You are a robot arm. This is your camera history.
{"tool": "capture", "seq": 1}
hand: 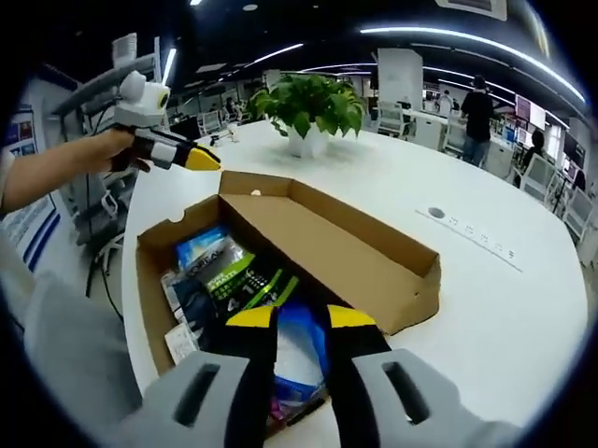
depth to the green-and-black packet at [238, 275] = 21.1 cm.
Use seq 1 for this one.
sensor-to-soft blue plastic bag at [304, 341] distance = 18.4 cm.
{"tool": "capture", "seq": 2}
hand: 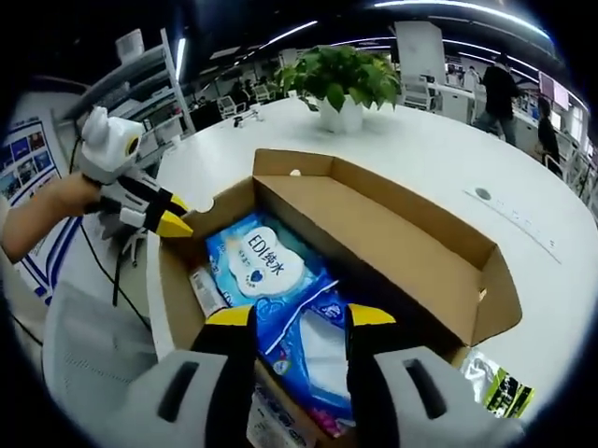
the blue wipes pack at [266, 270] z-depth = 20.3 cm.
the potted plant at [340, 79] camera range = 41.6 cm.
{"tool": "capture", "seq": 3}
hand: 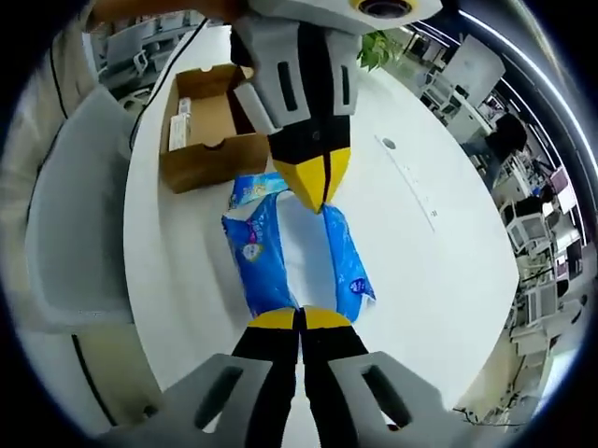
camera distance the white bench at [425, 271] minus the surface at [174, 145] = 7.9 cm.
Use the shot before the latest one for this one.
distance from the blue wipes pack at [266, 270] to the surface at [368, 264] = 11.3 cm.
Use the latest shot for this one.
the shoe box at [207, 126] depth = 33.9 cm.
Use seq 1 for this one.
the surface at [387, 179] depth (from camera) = 48.7 cm.
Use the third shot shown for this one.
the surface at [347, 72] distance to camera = 9.4 cm.
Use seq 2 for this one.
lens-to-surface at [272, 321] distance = 16.0 cm.
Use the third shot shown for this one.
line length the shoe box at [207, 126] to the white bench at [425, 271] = 51.7 cm.
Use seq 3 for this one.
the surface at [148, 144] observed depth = 29.4 cm.
